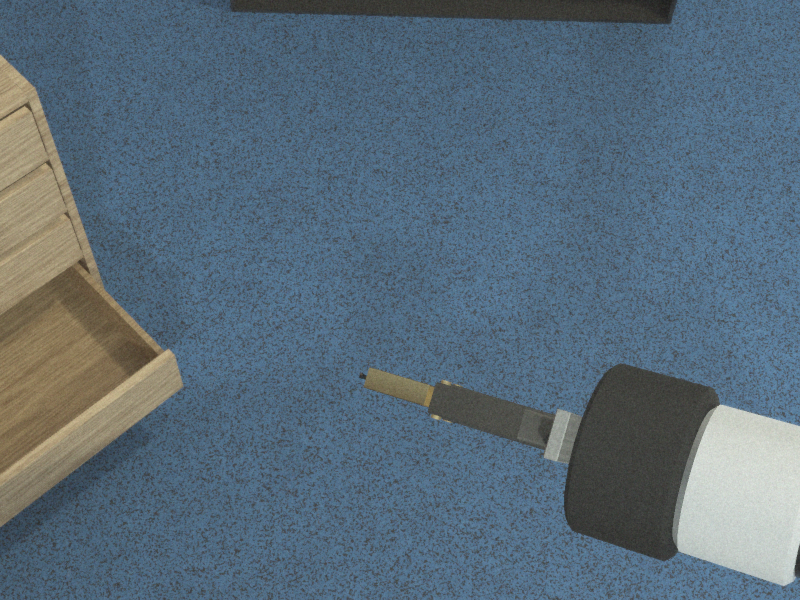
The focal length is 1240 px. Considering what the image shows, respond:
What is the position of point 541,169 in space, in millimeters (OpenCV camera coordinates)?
(209, -193, 1832)

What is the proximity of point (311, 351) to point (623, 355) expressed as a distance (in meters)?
0.419

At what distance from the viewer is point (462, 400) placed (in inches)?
20.44

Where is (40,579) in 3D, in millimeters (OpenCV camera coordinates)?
(-431, 335, 1489)

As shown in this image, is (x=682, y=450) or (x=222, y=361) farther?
(x=222, y=361)

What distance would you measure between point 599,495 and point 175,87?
1.522 m

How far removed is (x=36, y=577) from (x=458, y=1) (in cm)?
110.0

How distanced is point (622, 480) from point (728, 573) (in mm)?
1088

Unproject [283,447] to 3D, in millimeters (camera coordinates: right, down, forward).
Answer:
(-149, 189, 1587)

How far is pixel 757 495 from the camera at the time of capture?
1.578 ft

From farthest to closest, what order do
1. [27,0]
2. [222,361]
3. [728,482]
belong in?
[27,0] → [222,361] → [728,482]

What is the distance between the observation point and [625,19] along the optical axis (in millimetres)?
1988

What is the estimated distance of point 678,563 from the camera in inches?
59.54

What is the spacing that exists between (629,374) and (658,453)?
42 mm

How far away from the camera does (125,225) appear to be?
69.57 inches

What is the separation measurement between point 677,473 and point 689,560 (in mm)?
1083

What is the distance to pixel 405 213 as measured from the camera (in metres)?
1.786

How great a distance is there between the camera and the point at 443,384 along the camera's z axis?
20.68 inches

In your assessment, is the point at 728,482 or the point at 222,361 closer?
the point at 728,482

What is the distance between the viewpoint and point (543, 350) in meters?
1.669

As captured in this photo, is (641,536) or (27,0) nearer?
(641,536)

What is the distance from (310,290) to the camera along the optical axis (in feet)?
5.622

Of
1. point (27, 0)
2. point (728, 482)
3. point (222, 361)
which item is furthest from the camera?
point (27, 0)
